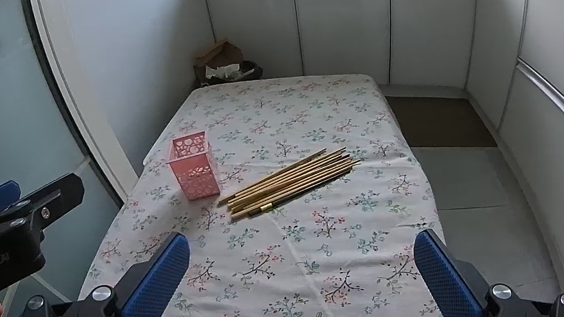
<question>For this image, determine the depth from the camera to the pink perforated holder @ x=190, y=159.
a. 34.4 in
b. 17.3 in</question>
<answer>b</answer>
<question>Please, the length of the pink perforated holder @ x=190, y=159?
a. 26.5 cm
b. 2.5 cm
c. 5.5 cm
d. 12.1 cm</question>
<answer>d</answer>
